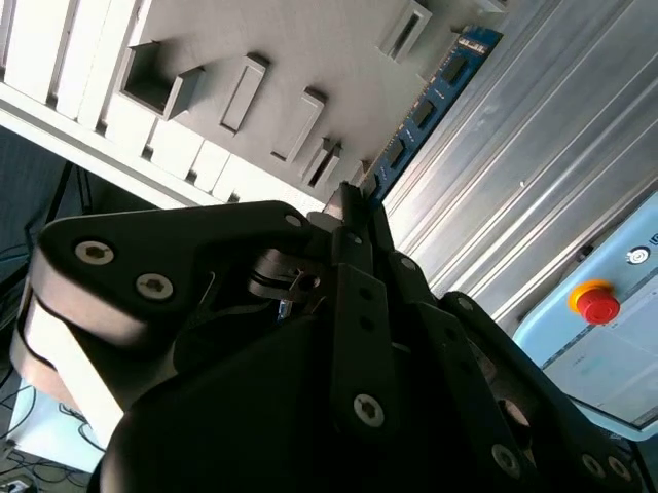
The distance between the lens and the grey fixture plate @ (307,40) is 28 cm.
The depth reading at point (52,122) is 33 cm.
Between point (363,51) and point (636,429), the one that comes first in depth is point (363,51).
